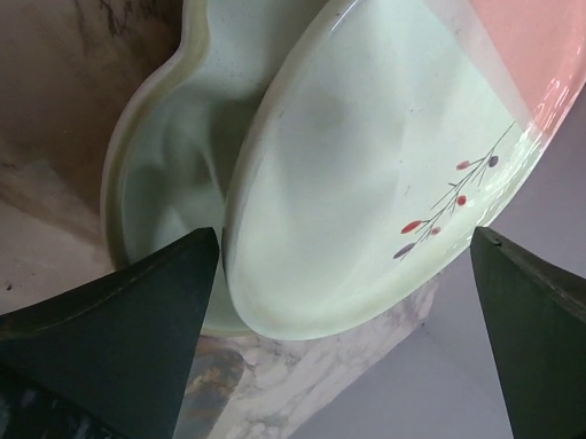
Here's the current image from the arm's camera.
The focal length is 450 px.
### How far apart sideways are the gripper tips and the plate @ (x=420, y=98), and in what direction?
0.028 meters to the right.

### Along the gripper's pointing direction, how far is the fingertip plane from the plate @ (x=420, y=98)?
0.039 meters.

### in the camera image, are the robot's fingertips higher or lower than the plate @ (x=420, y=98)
Lower.

